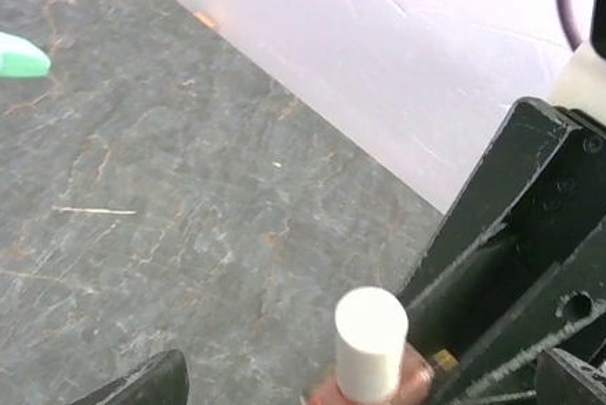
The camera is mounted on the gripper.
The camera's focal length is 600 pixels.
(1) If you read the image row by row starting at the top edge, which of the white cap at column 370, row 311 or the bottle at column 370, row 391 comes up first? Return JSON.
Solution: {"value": "the white cap"}
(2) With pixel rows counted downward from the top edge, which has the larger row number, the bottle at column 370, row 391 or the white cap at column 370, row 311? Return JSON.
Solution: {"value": "the bottle"}
